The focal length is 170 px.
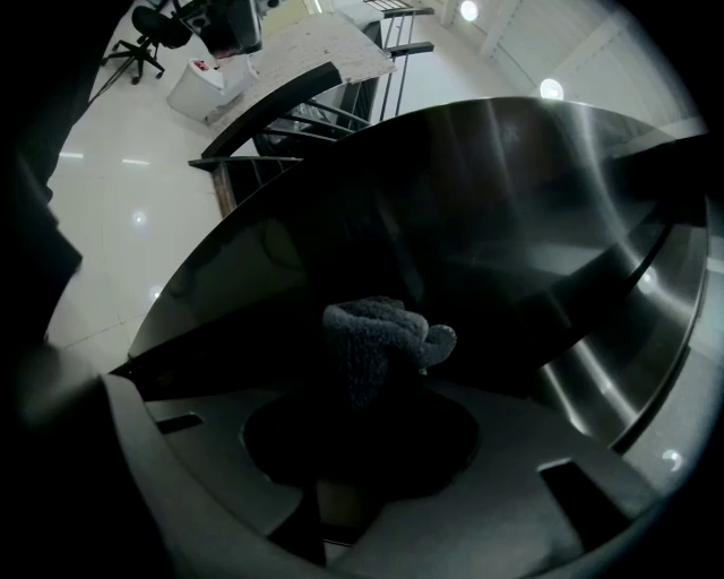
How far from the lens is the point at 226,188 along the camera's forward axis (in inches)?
40.88

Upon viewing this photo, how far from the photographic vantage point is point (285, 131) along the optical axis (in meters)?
1.177

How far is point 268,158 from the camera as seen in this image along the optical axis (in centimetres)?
130.9

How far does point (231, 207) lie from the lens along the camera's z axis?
1067 millimetres

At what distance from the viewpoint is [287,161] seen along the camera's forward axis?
147.5 cm
